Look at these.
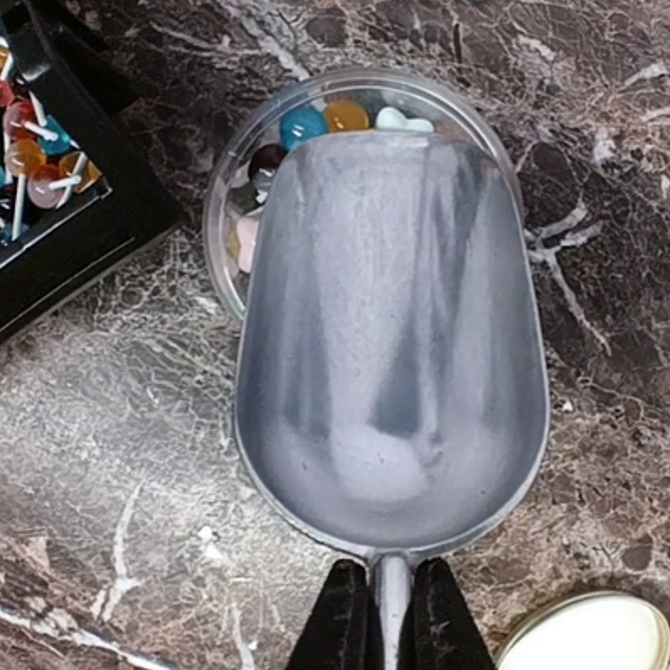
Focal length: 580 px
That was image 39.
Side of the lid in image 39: right.
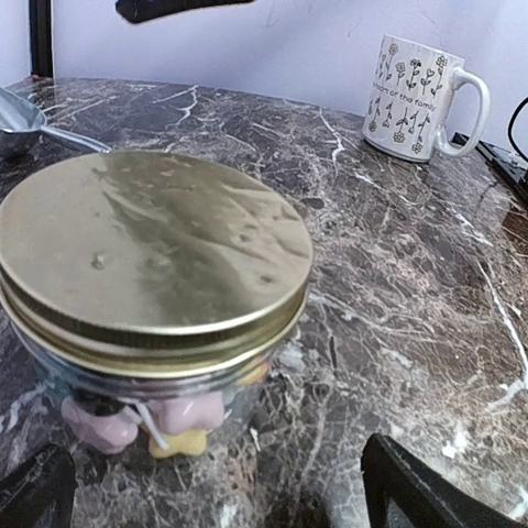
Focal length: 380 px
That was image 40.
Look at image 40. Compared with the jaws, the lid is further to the left in the image.
